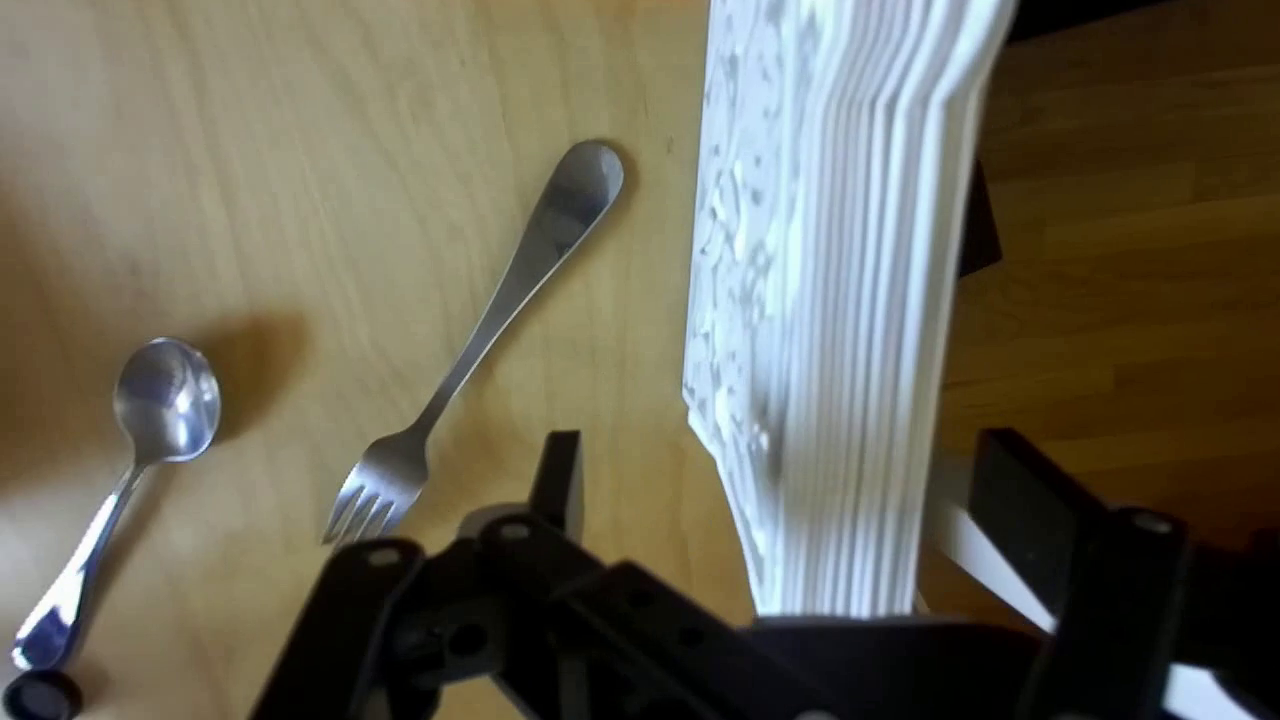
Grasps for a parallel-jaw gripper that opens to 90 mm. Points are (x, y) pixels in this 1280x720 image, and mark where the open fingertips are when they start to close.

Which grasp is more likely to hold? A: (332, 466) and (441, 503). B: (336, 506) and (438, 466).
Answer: A

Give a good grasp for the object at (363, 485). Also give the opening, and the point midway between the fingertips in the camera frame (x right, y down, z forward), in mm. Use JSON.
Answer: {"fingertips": [[331, 455], [438, 513]], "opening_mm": 50, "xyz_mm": [-108, 50, 307]}

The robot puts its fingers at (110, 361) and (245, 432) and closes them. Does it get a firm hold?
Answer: Yes

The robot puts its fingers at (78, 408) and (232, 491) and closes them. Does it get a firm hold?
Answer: No

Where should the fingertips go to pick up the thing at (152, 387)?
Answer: [[77, 369], [266, 453]]

